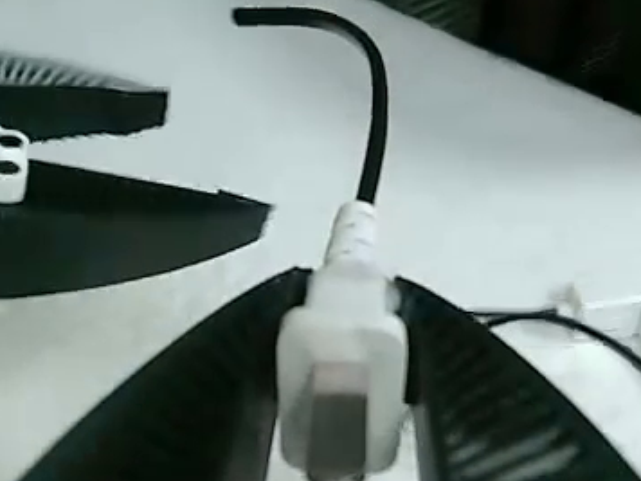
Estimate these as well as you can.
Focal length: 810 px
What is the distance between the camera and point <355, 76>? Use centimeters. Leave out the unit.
56

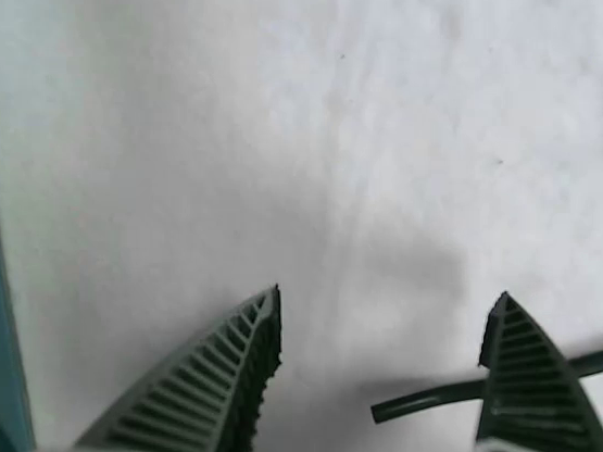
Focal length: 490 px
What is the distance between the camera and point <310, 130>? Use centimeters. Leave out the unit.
14

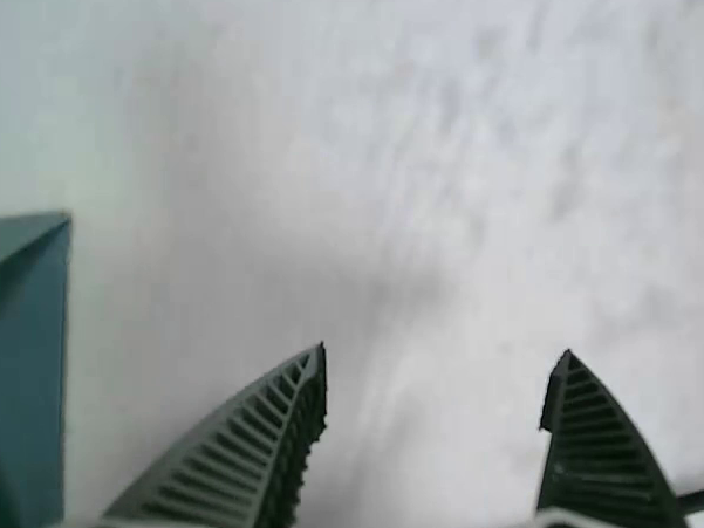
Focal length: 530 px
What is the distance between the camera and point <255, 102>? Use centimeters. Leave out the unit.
19

